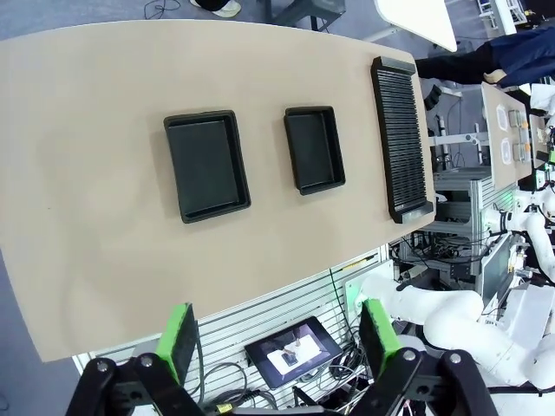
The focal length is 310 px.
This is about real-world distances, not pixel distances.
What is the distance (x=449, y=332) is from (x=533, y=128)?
2461 millimetres

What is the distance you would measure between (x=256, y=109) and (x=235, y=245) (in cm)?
28.4

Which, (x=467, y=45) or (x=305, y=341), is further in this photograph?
(x=467, y=45)

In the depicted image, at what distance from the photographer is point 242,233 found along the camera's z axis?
2.064 feet

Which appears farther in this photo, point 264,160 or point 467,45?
point 467,45

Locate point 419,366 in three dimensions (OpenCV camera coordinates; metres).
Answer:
(0.046, 0.050, 0.086)

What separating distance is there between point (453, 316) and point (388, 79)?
68.7 centimetres

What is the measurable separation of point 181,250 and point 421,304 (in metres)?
0.688

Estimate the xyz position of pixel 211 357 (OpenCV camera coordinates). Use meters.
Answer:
(-0.177, 0.384, 0.752)

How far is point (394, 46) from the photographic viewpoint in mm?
2233

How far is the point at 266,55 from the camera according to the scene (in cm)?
63.0

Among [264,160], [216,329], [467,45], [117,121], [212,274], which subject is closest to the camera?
[117,121]

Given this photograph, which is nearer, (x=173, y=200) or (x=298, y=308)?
(x=173, y=200)

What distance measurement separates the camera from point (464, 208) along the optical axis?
189.8 cm

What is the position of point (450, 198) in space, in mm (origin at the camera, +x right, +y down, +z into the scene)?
(1231, -100, 2005)

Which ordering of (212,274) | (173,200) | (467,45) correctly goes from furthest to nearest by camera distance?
(467,45) → (212,274) → (173,200)

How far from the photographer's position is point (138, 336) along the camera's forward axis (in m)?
0.522

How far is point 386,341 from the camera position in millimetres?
98

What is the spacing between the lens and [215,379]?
0.762m

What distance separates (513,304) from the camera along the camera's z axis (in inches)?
65.29

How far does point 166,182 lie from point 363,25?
220.1 centimetres

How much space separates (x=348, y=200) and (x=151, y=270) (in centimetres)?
49.8

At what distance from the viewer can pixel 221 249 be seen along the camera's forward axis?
1.990 ft
